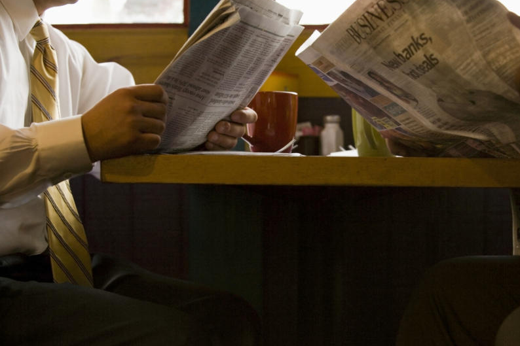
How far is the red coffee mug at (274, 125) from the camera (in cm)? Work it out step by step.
Endpoints: (270, 91), (270, 152)
Physical span ≈ 9.3 cm
Span in the image = 152 − 91 = 61 px
Focal length ≈ 1720 px
Distance = focal length × physical span ÷ span in the image = 1720 × 9.3 ÷ 61 = 262.2 cm
